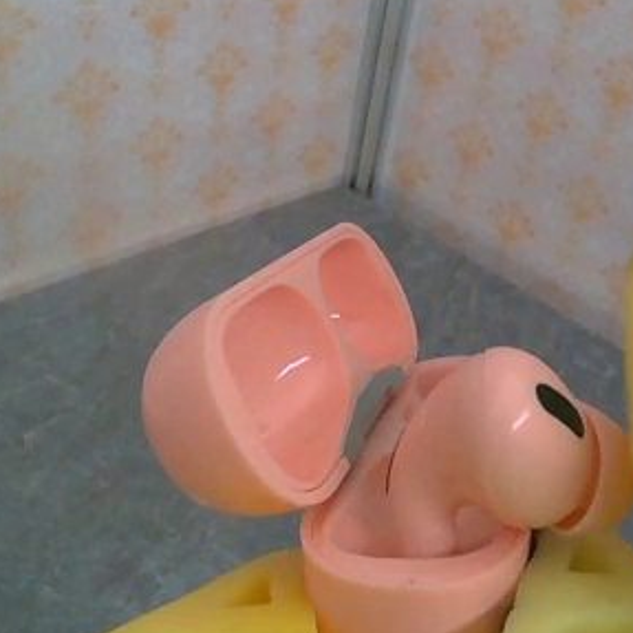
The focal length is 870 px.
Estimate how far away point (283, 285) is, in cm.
9.3
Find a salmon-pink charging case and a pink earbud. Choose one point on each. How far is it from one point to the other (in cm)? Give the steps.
Salmon-pink charging case: at (256, 380), depth ≈ 8.6 cm
Pink earbud: at (501, 446), depth ≈ 7.1 cm
Gap across the image ≈ 2.3 cm
Depth gap = 8.6 - 7.1 = 1.5 cm
Straight-line distance = √(gap across the image² + depth gap²) = √(2.3² + 1.5²) = 2.7 cm
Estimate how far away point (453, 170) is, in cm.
95.7
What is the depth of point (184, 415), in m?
0.075
